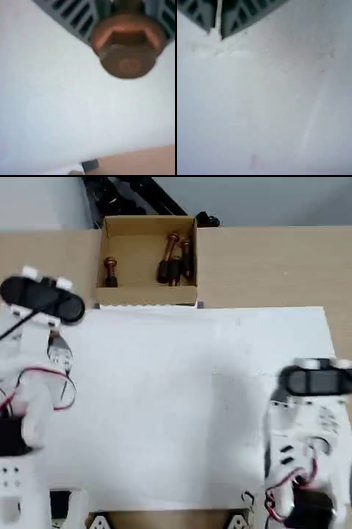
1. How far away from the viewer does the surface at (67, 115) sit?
27.0 centimeters
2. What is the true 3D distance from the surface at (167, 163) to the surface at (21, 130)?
22.4 centimeters
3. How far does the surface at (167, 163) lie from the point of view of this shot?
23.0 centimeters
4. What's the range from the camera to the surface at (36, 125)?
27.2 centimeters
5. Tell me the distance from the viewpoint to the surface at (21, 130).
27.3 centimeters
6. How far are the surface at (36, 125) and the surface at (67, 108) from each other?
5.7 centimeters
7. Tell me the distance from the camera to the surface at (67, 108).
27.3 centimeters
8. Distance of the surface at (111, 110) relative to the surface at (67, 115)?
7.1 centimeters
